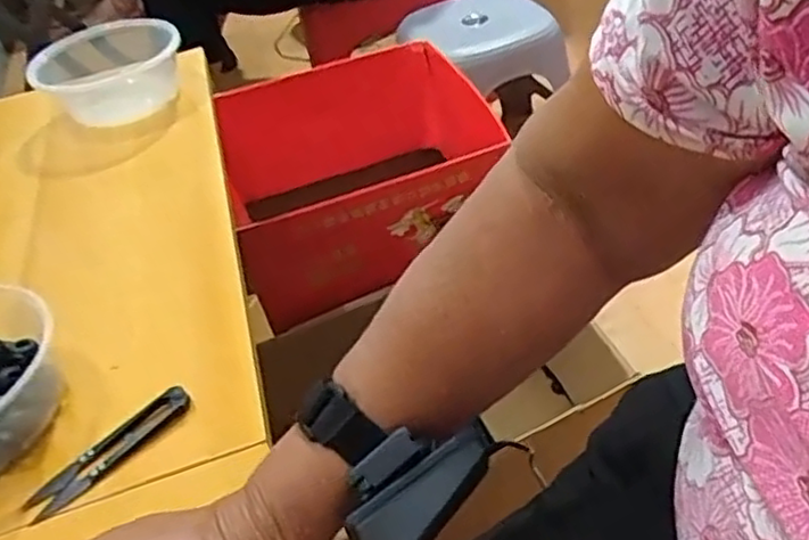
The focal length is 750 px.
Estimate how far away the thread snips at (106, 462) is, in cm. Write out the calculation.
Endpoints: (33, 519), (190, 395)
Physical span ≈ 11.9 cm
Span in the image = √((190 - 33)² + (519 - 395)²) = 200 px
Depth = focal length · physical span / span in the image = 750 · 11.9 / 200 = 44.6 cm
